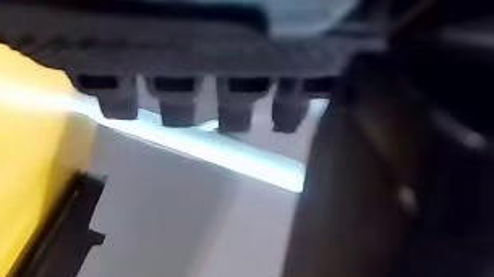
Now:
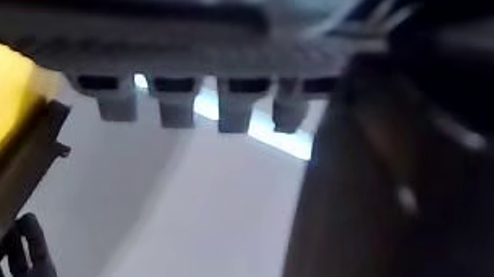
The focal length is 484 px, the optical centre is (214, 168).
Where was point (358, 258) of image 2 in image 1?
on the gripper
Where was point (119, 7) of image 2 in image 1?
on the gripper
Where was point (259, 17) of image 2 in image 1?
on the gripper
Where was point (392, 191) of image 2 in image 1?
on the gripper
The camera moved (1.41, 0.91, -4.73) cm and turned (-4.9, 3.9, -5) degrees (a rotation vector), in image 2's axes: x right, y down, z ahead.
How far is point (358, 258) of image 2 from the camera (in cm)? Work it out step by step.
Same point in image 1: it moves with the camera, so can't triangulate
Estimated depth ~ 5.4 cm
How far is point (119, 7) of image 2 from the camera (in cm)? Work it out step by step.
Same point in image 1: it moves with the camera, so can't triangulate
Estimated depth ~ 5.7 cm
